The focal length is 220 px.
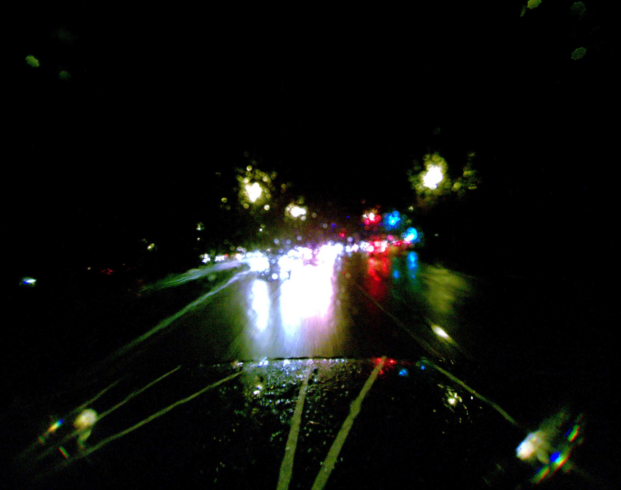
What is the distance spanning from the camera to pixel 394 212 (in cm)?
3882

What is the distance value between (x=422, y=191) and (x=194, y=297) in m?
30.3

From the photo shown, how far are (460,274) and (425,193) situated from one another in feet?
89.1

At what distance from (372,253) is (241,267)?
14408mm

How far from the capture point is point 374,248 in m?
24.7

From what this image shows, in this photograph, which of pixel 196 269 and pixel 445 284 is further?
pixel 196 269

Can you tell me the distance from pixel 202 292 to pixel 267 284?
3370 millimetres

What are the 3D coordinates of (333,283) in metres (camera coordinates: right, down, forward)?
(0.90, 1.53, 9.16)

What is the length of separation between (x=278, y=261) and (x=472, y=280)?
8.51 metres

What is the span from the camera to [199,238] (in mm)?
50893

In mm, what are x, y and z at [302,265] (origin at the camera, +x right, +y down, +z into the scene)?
(-779, 1498, 18486)

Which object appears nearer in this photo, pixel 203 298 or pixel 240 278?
pixel 203 298

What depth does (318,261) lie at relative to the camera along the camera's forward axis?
64.9 feet

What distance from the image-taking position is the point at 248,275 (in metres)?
13.4

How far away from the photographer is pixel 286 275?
11366 mm

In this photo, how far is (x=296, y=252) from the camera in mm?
26442

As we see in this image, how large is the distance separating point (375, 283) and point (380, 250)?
16775 mm

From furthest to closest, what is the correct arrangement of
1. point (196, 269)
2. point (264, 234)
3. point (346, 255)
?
point (264, 234), point (346, 255), point (196, 269)

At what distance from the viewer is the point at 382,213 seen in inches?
1555

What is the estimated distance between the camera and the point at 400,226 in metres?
38.7

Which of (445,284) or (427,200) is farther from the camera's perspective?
(427,200)

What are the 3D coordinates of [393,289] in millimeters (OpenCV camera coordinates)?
(2840, 1465, 7540)

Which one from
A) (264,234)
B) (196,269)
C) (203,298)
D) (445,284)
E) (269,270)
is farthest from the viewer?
(264,234)
